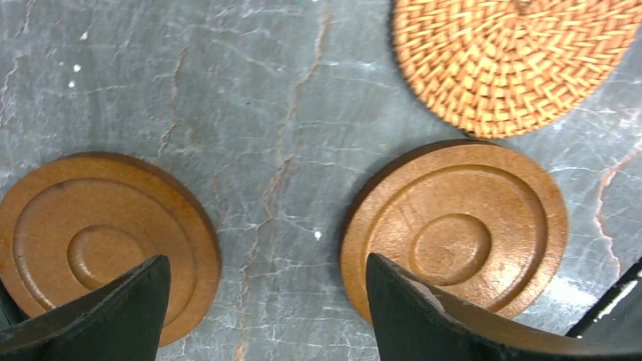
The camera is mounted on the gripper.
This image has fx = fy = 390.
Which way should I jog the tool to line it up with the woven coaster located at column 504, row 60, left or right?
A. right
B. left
A
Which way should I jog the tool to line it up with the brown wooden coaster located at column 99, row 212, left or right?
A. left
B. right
A
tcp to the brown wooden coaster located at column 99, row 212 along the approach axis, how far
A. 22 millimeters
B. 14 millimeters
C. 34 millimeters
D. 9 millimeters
C
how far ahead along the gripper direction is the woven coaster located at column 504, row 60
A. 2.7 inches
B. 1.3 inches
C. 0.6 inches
A
